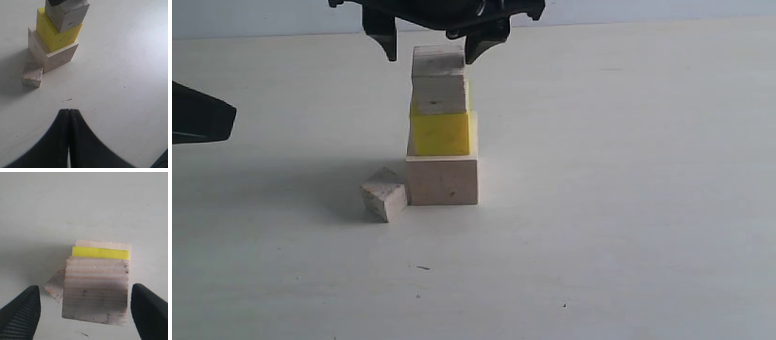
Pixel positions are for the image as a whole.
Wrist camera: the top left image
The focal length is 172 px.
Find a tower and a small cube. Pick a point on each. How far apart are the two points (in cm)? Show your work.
Tower: at (54, 45), depth: about 32.6 cm
Small cube: at (32, 74), depth: about 35.9 cm
Gap across the image: about 7.2 cm
Depth gap = 35.9 - 32.6 = 3.3 cm
Straight-line distance = sqrt(gap across the image^2 + depth gap^2) = sqrt(7.2^2 + 3.3^2) = 7.9 cm
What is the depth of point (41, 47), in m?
0.346
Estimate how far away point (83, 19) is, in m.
0.297
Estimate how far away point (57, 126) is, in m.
0.090
